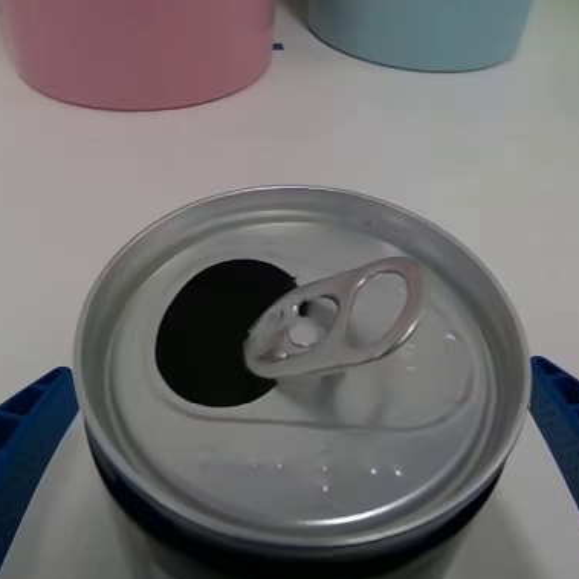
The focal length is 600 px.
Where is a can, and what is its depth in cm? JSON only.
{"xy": [243, 532], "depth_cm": 5.5}
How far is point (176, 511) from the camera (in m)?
0.056
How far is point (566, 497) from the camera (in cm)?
16.0
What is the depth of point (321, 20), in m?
0.391
